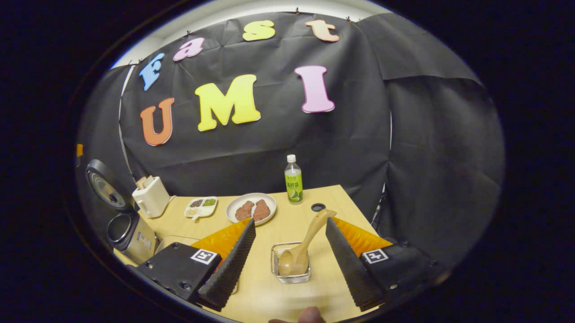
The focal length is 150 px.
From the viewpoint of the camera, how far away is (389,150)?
680 millimetres

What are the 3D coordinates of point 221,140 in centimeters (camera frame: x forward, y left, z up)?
(65.5, 33.0, 13.7)

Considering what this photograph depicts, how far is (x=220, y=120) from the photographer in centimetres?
63.2

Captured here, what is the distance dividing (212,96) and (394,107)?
985 millimetres

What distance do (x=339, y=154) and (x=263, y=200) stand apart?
0.451 meters

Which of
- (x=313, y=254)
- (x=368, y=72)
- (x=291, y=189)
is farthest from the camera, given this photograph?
(x=368, y=72)

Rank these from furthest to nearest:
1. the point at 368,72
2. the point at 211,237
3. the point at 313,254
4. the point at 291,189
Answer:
1. the point at 368,72
2. the point at 291,189
3. the point at 313,254
4. the point at 211,237

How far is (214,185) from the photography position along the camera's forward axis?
71.4 cm

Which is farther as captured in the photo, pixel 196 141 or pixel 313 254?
pixel 196 141

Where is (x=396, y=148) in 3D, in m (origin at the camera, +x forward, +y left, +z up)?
(0.628, -0.602, 0.098)

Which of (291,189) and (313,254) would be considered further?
(291,189)

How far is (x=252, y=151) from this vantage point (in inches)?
26.82

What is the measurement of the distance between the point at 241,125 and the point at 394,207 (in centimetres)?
99.7

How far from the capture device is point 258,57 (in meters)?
0.551

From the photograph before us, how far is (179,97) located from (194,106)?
15.1 cm

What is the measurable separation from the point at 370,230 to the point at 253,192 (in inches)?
23.51

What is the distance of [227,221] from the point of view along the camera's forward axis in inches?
18.12

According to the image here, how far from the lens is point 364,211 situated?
822 mm

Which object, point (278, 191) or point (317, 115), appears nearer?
point (317, 115)

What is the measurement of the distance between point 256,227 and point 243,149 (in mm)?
422

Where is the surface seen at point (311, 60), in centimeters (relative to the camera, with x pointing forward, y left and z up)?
(56.9, -12.8, 62.8)

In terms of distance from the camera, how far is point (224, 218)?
0.478 meters

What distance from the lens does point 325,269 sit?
24.3 centimetres
